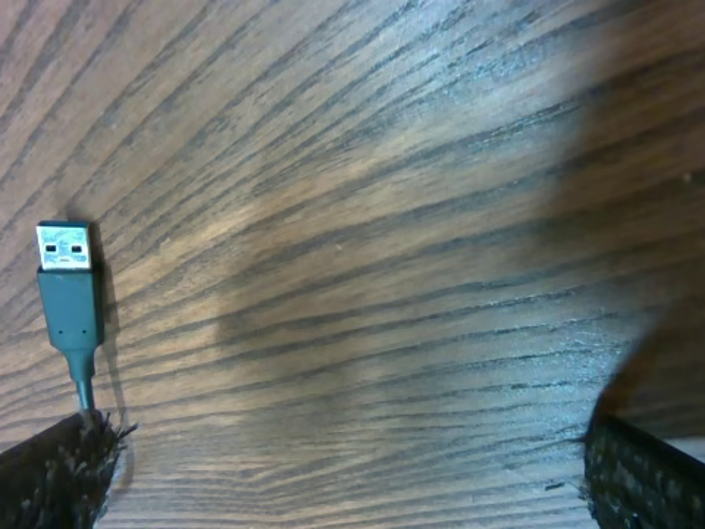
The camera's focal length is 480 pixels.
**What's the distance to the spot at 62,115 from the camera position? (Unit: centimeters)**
Depth: 11.9 centimeters.

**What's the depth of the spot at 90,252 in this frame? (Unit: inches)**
5.3 inches from the camera.

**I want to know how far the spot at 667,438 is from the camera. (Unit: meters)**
Approximately 0.093 meters.

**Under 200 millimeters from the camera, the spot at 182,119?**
yep

